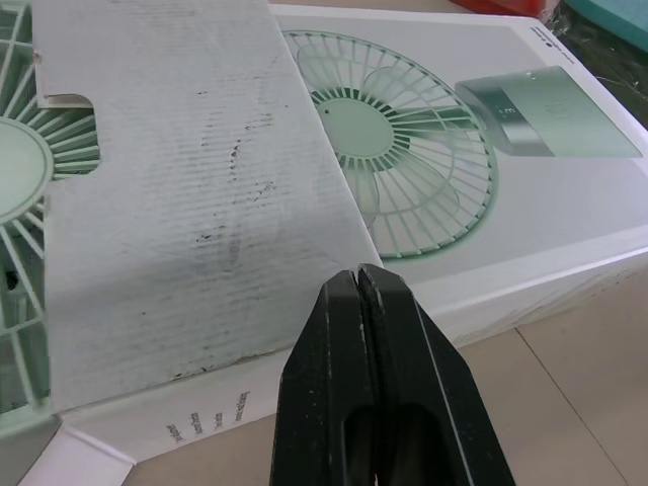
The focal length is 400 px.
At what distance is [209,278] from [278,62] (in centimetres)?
8.7

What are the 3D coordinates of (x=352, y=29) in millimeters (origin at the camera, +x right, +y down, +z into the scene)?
(12, -99, 182)

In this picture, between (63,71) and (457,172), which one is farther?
(457,172)

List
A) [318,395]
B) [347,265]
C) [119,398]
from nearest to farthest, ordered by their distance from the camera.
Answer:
[318,395], [119,398], [347,265]

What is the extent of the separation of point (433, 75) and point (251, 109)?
0.095 m

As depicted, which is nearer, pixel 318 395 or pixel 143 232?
pixel 318 395

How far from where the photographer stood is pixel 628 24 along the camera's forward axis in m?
0.312

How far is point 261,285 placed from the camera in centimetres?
10.2

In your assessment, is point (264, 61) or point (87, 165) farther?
point (264, 61)

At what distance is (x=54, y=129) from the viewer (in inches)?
4.56

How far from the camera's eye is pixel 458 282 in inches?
4.89

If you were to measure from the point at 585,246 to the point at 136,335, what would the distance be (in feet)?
0.494

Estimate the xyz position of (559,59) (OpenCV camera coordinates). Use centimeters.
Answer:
(12.8, -10.2, 21.8)

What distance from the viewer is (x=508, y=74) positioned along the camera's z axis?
197 millimetres

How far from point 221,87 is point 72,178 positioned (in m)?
0.054

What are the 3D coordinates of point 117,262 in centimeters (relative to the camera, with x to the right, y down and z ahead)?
(-5.1, 0.4, 9.7)

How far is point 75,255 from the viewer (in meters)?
0.096

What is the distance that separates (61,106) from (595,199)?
0.636 feet

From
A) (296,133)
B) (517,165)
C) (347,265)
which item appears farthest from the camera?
(517,165)

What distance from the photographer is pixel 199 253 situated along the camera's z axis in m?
0.102

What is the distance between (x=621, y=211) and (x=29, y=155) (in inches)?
8.20

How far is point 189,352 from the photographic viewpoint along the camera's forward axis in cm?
9.0

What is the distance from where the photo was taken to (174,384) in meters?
0.087
